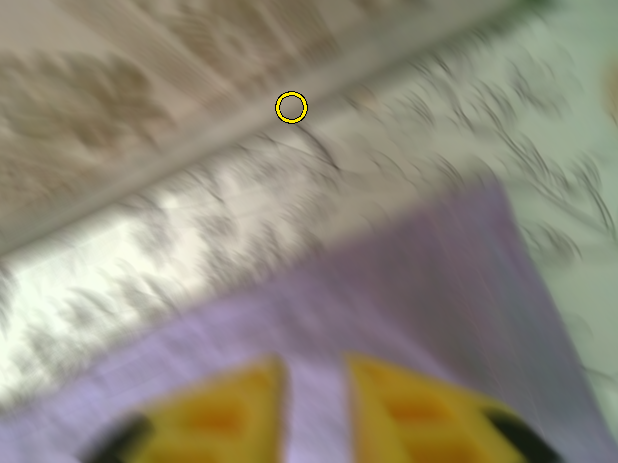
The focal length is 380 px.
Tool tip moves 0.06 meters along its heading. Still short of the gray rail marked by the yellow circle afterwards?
Yep
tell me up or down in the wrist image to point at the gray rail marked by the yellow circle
Up
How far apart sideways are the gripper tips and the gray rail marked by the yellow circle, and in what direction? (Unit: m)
Left 0.009 meters
